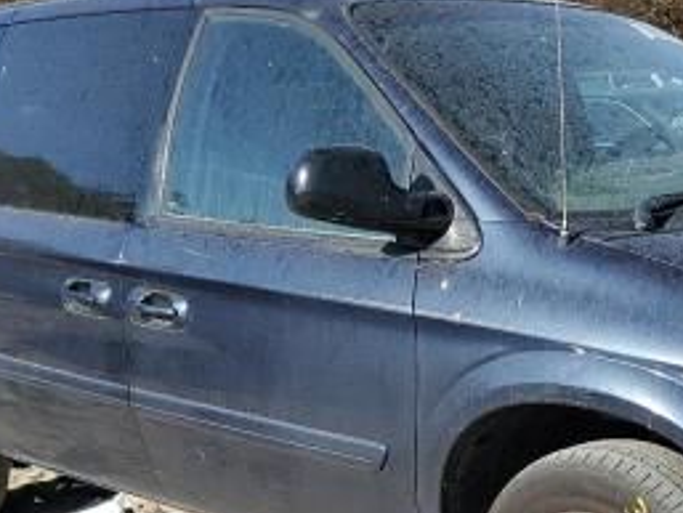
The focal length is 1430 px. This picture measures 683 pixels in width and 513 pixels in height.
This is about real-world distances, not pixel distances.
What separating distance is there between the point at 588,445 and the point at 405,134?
930 mm

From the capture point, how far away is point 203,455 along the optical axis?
4.01 metres

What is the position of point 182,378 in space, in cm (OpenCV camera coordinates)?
(-43, 34, 400)

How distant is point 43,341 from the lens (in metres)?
4.53

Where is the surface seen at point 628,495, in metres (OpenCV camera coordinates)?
(0.60, 0.50, 2.92)

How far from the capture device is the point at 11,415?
483cm

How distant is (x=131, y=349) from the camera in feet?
13.6

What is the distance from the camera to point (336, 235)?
3.63 m

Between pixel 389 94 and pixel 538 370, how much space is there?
87 cm

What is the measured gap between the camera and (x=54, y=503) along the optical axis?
5759 millimetres

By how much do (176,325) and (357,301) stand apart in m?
0.67

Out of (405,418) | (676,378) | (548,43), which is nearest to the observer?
(676,378)

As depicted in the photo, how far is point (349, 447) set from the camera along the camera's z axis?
140 inches

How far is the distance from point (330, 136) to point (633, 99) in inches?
34.1

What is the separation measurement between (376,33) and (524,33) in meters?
0.50

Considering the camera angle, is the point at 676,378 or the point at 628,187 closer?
the point at 676,378

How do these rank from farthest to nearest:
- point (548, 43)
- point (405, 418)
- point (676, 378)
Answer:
point (548, 43)
point (405, 418)
point (676, 378)

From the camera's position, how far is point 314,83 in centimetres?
383

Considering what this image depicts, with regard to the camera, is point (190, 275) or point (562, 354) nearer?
point (562, 354)

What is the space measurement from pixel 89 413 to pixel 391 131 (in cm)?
144

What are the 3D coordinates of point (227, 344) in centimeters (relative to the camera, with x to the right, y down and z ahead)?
(-30, 23, 383)

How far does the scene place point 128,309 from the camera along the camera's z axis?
4.14 metres

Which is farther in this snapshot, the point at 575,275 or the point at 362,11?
the point at 362,11
